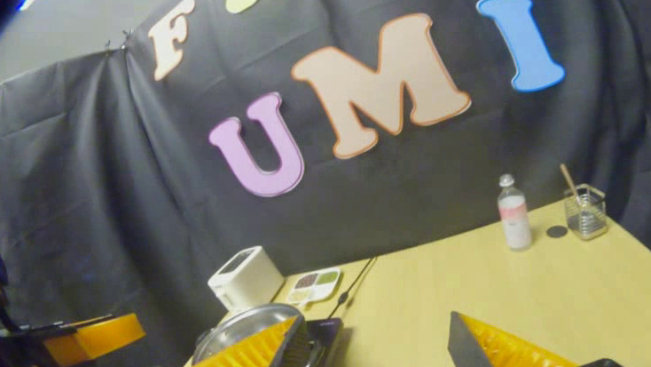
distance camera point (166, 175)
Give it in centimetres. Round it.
88

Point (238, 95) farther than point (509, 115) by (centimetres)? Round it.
19

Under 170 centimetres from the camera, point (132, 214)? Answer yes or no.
Yes.

